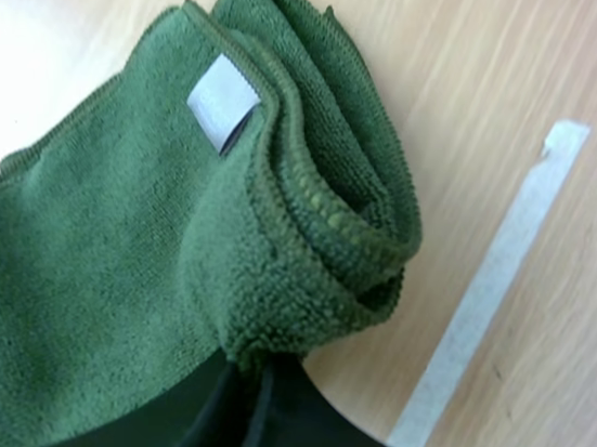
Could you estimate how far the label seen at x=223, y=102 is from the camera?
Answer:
15.1 centimeters
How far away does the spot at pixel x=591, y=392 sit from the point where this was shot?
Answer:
13.1 centimeters
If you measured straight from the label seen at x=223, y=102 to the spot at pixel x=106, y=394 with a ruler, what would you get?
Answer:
11.3 centimeters
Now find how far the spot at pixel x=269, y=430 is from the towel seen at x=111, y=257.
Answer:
13.0 centimeters
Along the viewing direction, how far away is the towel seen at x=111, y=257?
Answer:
16.9 centimeters
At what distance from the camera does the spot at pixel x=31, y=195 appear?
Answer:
18.5 centimeters
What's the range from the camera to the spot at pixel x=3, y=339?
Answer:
16.4 centimeters
